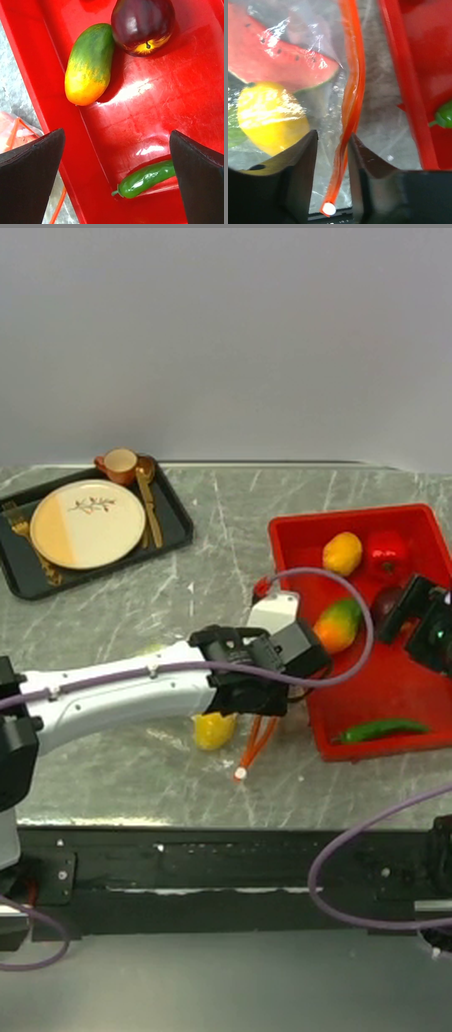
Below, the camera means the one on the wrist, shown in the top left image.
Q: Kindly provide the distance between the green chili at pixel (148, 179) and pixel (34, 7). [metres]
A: 0.340 metres
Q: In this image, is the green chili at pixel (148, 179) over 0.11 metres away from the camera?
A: yes
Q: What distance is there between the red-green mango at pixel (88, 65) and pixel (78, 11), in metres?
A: 0.123 metres
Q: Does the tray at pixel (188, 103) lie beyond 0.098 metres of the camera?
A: yes
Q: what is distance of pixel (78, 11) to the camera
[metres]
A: 0.301 metres
